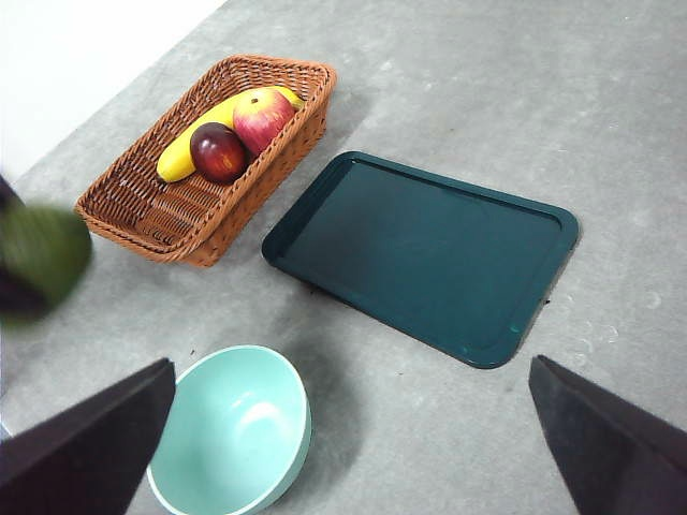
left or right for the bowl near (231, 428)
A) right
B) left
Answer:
B
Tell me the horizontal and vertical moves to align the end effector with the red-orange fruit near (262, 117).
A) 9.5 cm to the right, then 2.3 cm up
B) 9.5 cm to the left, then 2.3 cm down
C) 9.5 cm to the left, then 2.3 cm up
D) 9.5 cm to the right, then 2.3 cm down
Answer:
C
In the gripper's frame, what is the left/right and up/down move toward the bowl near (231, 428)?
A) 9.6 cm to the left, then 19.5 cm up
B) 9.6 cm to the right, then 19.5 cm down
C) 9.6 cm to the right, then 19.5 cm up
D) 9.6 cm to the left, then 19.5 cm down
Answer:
D
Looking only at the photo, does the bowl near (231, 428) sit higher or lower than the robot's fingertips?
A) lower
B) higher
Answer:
A
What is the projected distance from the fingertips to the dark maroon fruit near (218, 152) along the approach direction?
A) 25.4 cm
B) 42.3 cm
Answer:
B
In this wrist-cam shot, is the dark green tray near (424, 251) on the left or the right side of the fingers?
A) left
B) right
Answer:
B
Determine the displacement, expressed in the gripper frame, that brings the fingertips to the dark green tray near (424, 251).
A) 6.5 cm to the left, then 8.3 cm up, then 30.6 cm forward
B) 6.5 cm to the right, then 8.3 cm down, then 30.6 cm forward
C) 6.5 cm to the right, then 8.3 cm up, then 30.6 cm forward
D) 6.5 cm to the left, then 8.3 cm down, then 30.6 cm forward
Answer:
B
